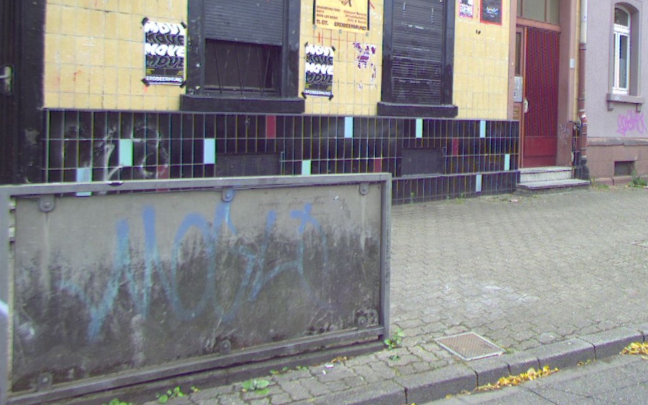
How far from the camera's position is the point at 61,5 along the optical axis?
6.05m

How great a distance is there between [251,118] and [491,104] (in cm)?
432

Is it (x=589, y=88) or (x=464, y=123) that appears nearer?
(x=464, y=123)

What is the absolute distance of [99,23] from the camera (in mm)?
6279

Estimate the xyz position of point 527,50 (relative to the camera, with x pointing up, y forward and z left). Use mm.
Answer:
(2450, 10633, -3435)

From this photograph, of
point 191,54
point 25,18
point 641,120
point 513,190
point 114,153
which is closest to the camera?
point 25,18

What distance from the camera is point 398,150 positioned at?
8.67 meters

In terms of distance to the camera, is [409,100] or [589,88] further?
[589,88]

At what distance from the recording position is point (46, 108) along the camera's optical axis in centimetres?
605

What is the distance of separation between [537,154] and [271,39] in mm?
5793

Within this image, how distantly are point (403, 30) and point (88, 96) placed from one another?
413cm

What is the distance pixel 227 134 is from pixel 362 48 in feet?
7.27

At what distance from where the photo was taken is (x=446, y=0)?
9.08 metres

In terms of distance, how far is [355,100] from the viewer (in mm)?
8242

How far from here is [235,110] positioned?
713 centimetres

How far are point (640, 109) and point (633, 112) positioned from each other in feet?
1.22

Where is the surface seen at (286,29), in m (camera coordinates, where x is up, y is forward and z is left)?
(1.90, 7.49, 0.43)

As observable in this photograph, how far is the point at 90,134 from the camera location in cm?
626

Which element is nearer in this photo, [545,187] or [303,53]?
[303,53]

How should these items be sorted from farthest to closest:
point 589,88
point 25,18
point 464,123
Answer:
point 589,88
point 464,123
point 25,18

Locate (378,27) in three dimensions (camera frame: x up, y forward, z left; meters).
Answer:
(2.17, 8.32, -0.70)

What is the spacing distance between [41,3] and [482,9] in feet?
20.1

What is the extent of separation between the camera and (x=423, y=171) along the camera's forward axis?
355 inches
